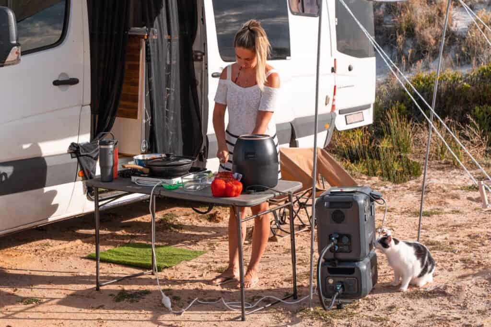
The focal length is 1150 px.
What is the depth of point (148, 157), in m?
7.447
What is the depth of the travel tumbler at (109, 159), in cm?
726.6
